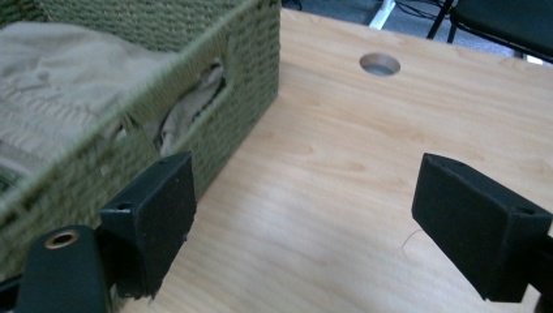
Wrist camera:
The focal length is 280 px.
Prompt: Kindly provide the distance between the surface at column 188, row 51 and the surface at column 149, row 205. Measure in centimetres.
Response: ~12.4 centimetres

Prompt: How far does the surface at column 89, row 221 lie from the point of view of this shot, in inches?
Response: ~5.4 inches

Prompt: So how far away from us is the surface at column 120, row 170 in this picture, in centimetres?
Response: ~14.7 centimetres

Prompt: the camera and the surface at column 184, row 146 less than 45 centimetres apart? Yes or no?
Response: yes

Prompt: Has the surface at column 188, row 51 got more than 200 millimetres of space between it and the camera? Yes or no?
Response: no

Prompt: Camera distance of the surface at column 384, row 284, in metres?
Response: ~0.194 metres

